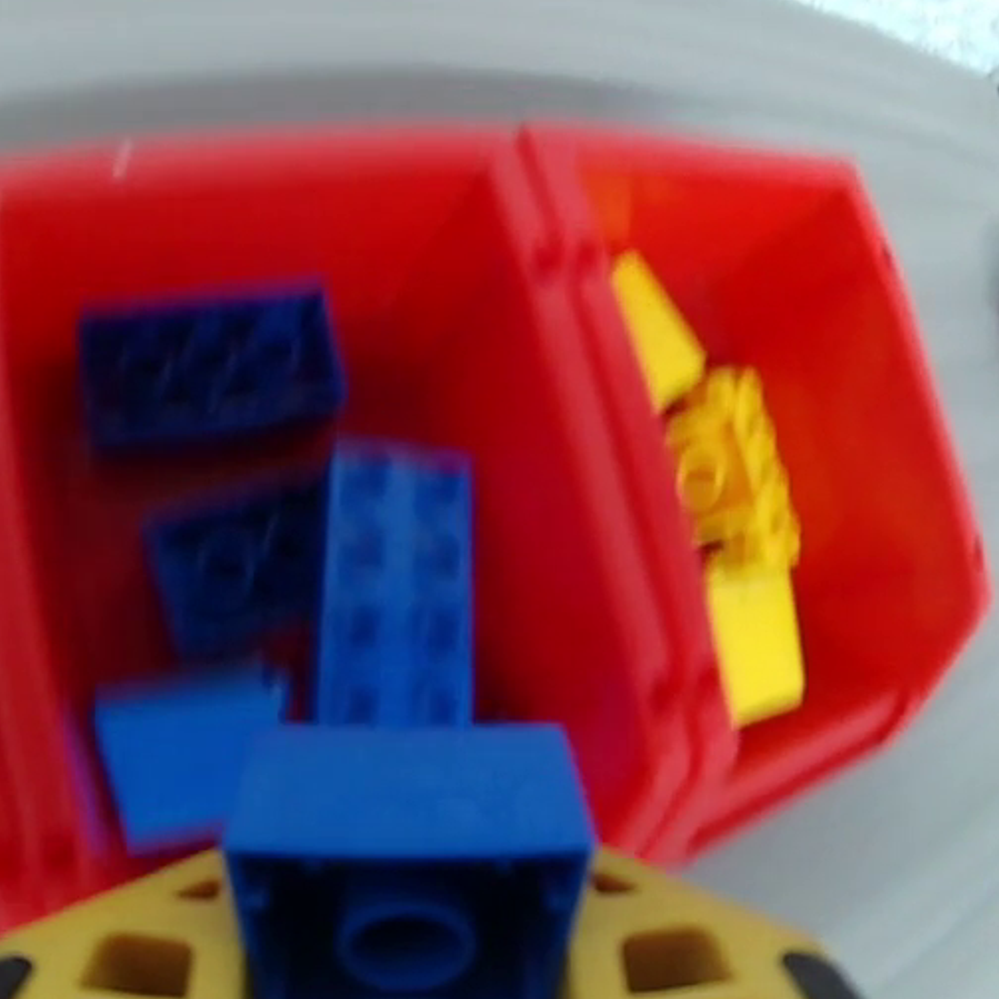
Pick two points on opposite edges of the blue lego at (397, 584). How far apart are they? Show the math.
Actual span: about 3.1 cm
Edge pixels: (322, 584), (470, 584)
Span in the image = 470 - 322 = 148 px
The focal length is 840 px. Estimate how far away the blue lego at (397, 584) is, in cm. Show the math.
Depth = focal length * actual span / span in the image = 840 * 3.1 / 148 = 17.6 cm
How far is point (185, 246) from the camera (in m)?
0.169
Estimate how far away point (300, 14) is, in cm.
25.5
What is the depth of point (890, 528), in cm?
21.2
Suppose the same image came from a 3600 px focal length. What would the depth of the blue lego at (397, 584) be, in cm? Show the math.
Depth = focal length * actual span / span in the image = 3600 * 3.1 / 148 = 75.4 cm
